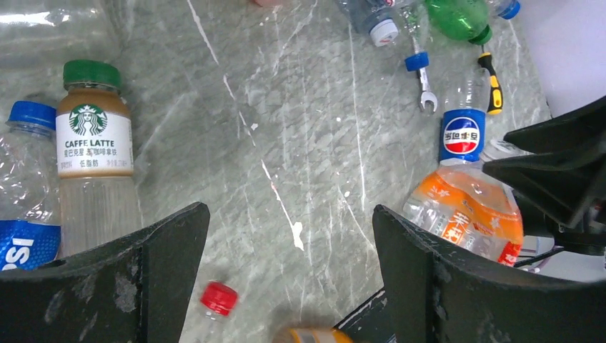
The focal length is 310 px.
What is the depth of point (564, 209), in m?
0.24
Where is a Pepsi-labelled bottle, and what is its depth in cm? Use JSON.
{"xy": [468, 96], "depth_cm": 43.5}
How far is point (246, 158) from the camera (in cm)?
33.6
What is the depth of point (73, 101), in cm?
23.3
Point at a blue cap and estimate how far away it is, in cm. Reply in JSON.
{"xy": [417, 61], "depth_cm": 41.7}
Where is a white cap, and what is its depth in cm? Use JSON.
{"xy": [384, 32], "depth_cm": 37.8}
